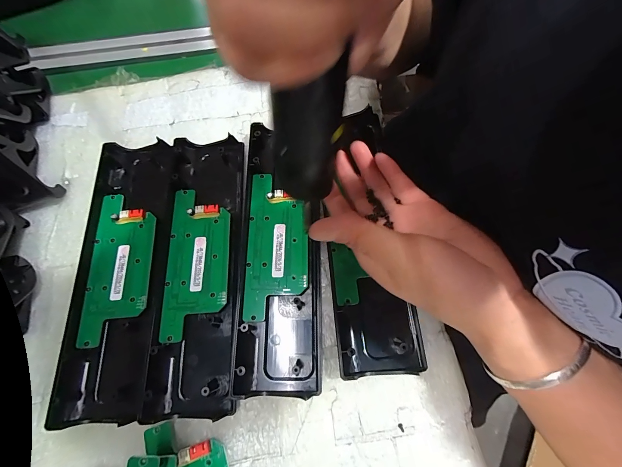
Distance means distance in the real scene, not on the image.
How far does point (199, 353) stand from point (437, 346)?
19.8cm

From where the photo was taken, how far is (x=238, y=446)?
21.5 centimetres

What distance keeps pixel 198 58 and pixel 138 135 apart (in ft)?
0.429

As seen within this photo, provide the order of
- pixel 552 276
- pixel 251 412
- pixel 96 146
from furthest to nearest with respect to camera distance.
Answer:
pixel 96 146, pixel 251 412, pixel 552 276

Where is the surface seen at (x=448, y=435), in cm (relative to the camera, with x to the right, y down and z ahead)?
(10.3, 15.1, 21.1)

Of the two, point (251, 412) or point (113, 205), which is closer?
point (251, 412)

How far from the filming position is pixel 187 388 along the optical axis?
0.223 m

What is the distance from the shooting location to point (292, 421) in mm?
219

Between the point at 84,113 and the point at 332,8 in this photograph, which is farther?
the point at 84,113

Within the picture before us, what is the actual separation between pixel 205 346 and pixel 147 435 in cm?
7.1

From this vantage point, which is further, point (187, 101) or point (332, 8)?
point (187, 101)

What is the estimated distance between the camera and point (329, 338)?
0.240m

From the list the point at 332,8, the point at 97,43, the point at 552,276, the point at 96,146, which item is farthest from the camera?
the point at 97,43

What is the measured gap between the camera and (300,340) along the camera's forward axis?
9.28 inches

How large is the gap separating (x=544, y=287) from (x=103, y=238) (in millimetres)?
333

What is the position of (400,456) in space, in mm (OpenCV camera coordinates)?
(66, 164, 208)

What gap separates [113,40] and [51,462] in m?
0.457

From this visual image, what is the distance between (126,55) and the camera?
36.3 centimetres

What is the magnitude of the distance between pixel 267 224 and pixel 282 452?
7.14 inches

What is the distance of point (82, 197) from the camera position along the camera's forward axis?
0.286m

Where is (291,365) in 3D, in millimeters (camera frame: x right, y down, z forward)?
(-16, 107, 228)

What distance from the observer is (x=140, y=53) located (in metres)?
0.363

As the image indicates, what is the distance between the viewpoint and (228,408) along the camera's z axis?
0.218 metres
